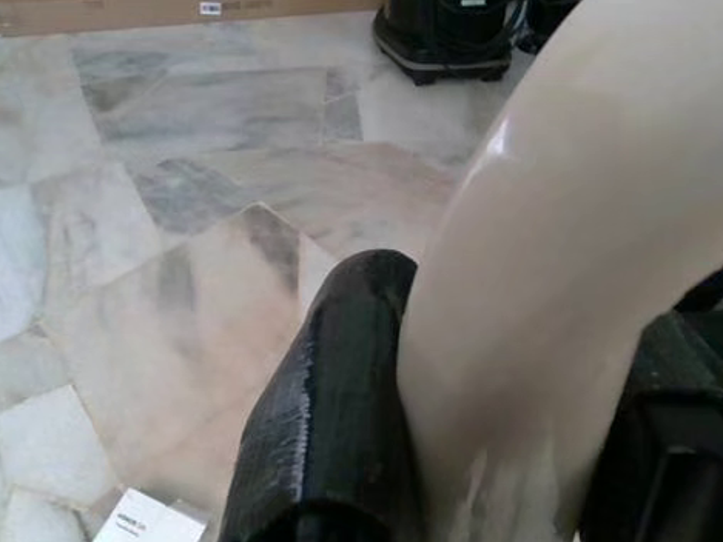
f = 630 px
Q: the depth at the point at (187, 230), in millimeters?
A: About 1134 millimeters from the camera.
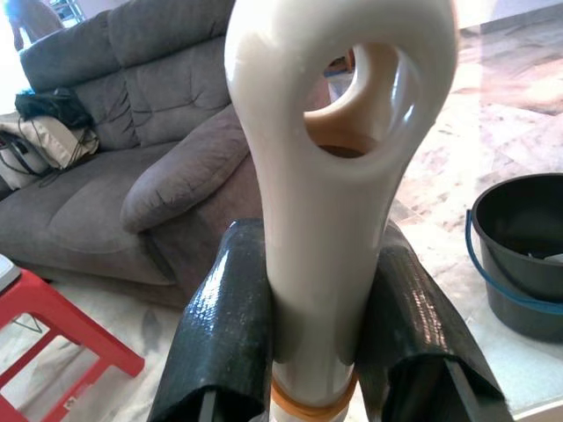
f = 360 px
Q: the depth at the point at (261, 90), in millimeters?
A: About 73 millimeters from the camera.
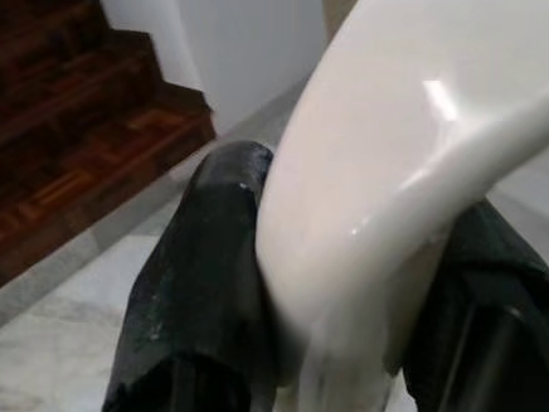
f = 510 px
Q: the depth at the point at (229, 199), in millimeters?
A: About 69 millimeters from the camera.
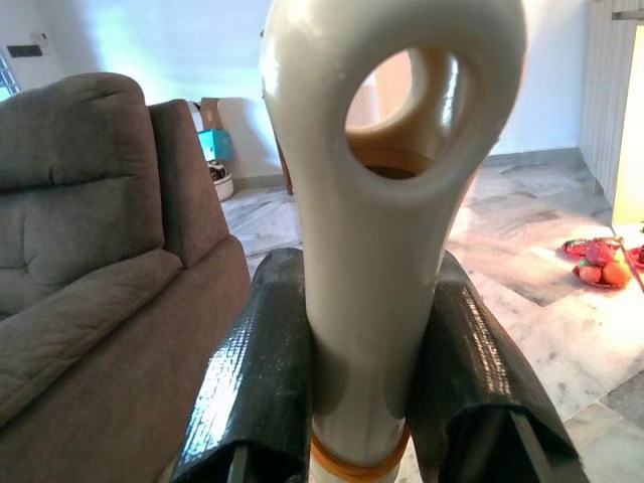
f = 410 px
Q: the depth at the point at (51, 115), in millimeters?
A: About 851 millimeters from the camera.
